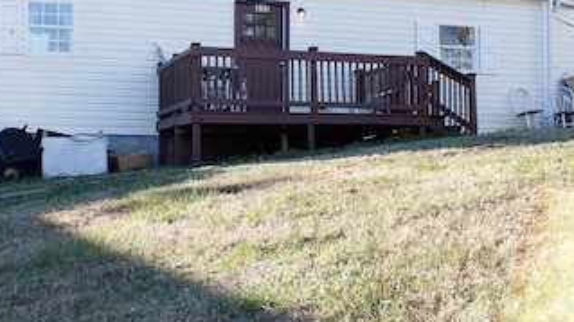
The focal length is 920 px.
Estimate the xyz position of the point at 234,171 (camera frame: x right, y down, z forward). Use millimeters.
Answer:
(-557, 114, 9794)

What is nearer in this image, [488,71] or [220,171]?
[220,171]

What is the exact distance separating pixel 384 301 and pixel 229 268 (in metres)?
1.13

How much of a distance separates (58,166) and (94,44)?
2460mm

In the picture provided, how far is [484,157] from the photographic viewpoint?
8673 millimetres

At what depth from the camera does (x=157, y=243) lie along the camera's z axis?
6.17m

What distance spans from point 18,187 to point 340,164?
15.2 feet

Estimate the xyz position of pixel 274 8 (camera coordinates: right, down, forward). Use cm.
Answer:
(-22, -261, 1572)

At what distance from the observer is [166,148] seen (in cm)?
1491

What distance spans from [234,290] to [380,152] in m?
6.13

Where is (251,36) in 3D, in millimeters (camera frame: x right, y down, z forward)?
(-612, -2109, 15590)

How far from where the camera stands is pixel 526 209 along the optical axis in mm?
5699

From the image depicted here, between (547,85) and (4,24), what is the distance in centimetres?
970

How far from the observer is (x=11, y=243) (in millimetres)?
7004

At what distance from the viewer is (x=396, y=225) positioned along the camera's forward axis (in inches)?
224

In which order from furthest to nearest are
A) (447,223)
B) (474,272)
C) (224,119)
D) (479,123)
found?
1. (479,123)
2. (224,119)
3. (447,223)
4. (474,272)

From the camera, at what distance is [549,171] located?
6.83 metres

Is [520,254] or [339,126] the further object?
[339,126]

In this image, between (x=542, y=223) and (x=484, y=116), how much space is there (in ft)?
38.4

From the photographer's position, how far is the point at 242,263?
538cm

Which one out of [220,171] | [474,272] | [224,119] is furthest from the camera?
[224,119]

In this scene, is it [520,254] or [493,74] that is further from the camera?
[493,74]

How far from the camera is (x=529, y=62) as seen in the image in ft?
56.5
